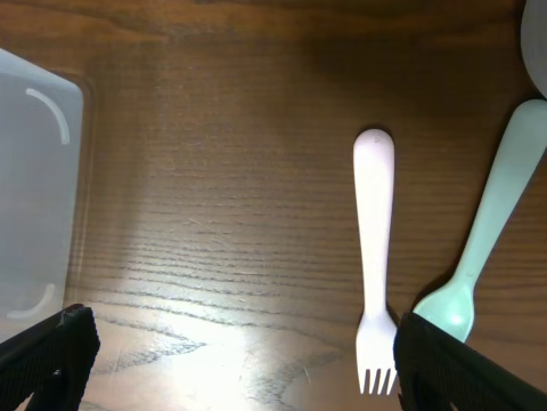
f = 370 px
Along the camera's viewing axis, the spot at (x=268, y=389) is 24 cm out.
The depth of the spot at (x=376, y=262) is 22 cm.
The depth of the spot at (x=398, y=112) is 21 cm.
